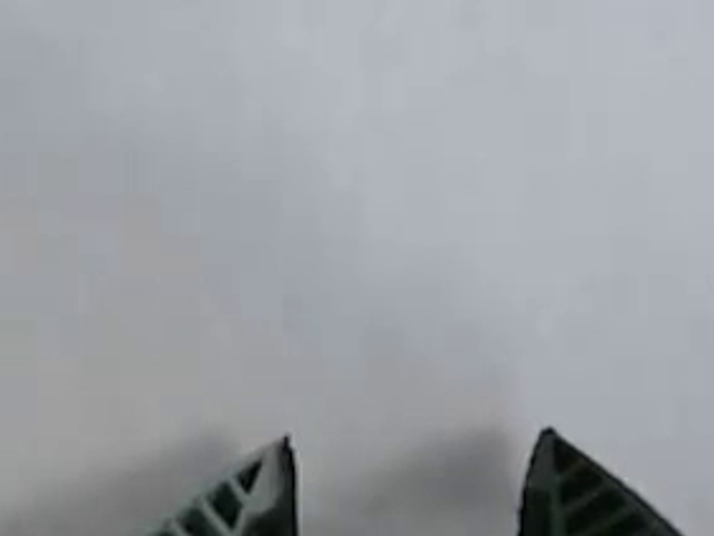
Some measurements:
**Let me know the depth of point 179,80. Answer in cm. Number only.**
13.2

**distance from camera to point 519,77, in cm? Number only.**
13.6

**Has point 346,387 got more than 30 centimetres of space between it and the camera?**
no

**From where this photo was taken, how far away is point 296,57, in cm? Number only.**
13.4

